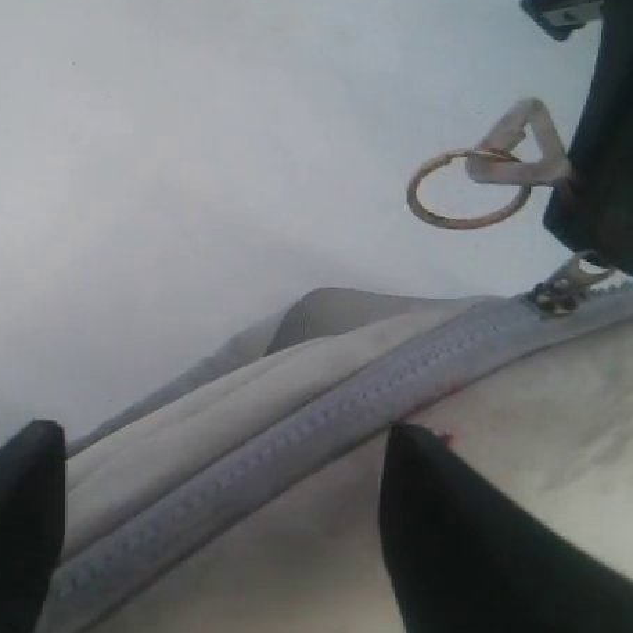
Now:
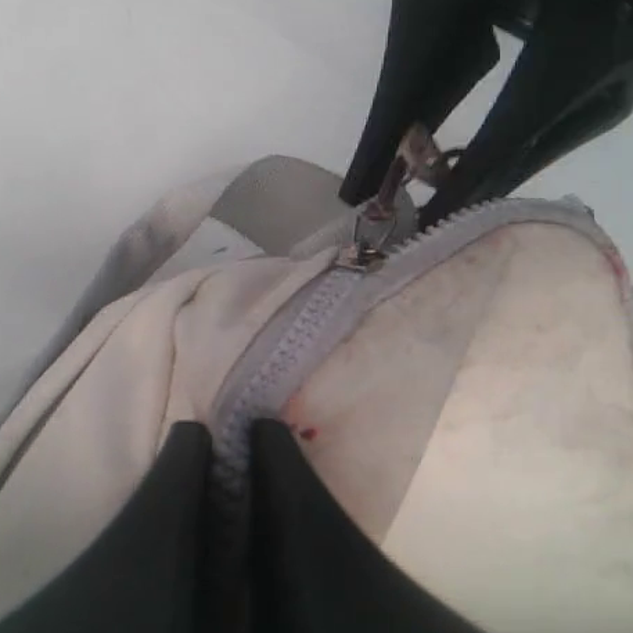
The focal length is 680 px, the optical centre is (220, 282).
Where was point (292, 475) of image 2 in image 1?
on the gripper
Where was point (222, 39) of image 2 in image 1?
[246, 196]
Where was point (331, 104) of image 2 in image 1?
[345, 241]
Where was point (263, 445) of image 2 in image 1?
on the gripper
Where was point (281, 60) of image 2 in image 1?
[298, 208]
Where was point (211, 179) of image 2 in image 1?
[244, 315]
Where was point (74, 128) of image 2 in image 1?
[126, 282]
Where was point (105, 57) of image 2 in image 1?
[150, 221]
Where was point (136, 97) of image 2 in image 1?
[177, 251]
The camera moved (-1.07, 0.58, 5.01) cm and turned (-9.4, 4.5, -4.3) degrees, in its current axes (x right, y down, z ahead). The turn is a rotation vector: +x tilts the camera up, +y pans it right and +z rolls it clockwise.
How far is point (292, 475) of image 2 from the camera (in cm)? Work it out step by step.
Match in image 1: it moves with the camera, so can't triangulate
Depth by eye ≈ 9.6 cm
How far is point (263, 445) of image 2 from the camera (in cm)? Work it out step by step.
Match in image 1: it moves with the camera, so can't triangulate
Depth by eye ≈ 10.3 cm
